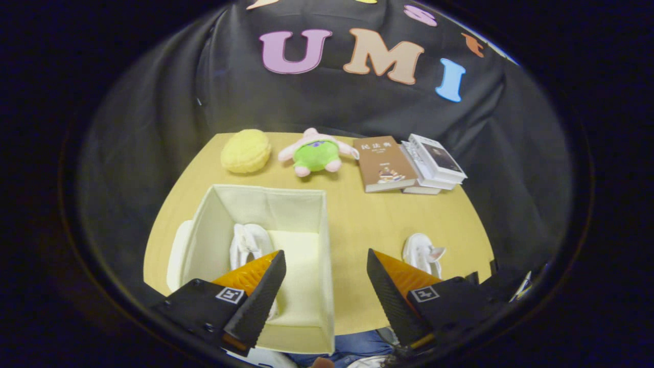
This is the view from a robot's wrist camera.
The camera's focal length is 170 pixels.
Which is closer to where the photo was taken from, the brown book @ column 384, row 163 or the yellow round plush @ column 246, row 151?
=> the yellow round plush
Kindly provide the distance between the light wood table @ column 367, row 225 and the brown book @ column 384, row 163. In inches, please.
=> around 9.6 inches
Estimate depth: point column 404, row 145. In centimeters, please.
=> around 64.9 centimeters
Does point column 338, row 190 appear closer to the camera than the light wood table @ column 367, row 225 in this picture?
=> no
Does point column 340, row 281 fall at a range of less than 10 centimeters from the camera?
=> no
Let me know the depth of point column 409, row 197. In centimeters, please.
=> around 51.3 centimeters
